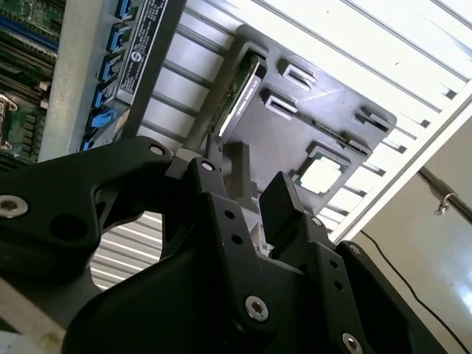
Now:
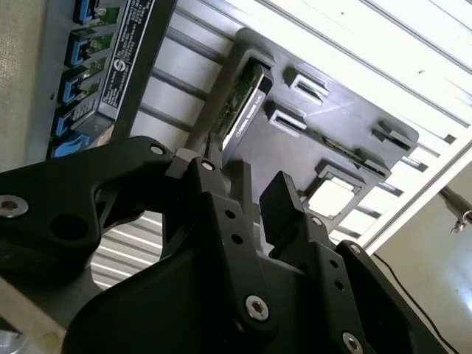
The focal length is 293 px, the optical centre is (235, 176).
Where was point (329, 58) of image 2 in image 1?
[317, 51]
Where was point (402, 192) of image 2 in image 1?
[384, 172]
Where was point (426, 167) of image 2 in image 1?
[405, 148]
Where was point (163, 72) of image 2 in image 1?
[173, 64]
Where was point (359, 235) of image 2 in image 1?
[347, 213]
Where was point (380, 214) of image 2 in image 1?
[365, 193]
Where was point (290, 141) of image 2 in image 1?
[284, 124]
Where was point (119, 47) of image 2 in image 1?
[136, 41]
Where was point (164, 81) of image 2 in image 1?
[174, 72]
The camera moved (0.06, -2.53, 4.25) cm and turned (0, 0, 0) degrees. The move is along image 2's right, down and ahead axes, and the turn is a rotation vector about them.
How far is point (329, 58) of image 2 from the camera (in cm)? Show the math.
In image 1: (317, 51)
Lens distortion: small
With the camera's turn undone = (317, 51) rotated by (0, 0, 0) degrees = (317, 51)
Disparity in x = 317 − 329 = -12 px
Pixels from centre = 317 − 235 = 82 px
Depth = (focal length × move right − pixels from centre × move ahead) ÷ disparity = (293 × 0.06 − 82 × 4.25) ÷ (-12) = (17.58 − 348.5) ÷ (-12) = -330.92 ÷ (-12) = 27.6 cm
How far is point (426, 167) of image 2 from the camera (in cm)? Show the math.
In image 1: (405, 148)
Lens distortion: small
With the camera's turn undone = (405, 148) rotated by (0, 0, 0) degrees = (405, 148)
Disparity in x = 405 − 426 = -21 px
Pixels from centre = 405 − 235 = 170 px
Depth = (focal length × move right − pixels from centre × move ahead) ÷ disparity = (293 × 0.06 − 170 × 4.25) ÷ (-21) = (17.58 − 722.5) ÷ (-21) = -704.92 ÷ (-21) = 33.6 cm
